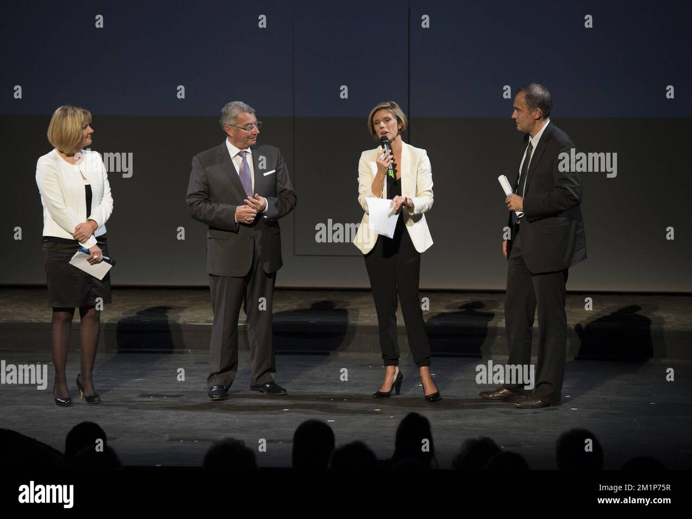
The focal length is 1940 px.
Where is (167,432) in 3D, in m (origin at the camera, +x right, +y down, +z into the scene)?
(-0.83, 0.81, 9.05)

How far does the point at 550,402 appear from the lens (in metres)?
10.1

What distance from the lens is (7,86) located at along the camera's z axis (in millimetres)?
16889

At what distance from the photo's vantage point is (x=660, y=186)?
53.3 ft

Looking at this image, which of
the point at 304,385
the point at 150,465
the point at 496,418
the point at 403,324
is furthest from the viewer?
the point at 403,324

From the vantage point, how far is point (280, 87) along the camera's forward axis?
1656 cm

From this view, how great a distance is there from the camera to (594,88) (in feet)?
53.2

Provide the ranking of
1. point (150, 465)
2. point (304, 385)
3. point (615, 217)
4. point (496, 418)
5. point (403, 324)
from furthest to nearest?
point (615, 217)
point (403, 324)
point (304, 385)
point (496, 418)
point (150, 465)

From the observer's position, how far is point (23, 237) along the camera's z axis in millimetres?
17061

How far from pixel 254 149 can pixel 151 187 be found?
621cm

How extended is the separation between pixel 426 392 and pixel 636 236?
21.2 feet

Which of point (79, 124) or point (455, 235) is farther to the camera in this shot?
point (455, 235)

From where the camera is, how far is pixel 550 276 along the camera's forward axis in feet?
32.9

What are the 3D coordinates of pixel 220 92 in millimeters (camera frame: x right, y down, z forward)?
(-1075, -1439, 16702)

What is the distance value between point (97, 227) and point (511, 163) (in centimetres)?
682

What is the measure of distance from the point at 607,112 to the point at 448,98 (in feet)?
4.38

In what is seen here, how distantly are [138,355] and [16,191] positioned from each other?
4191 mm

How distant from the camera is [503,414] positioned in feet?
32.4

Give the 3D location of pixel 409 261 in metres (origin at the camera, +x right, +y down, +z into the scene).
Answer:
(0.34, 0.01, 10.29)

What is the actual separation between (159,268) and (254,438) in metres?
8.28

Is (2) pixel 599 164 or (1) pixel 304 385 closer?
(1) pixel 304 385

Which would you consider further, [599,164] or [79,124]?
[599,164]

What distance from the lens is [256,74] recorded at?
16.6 metres
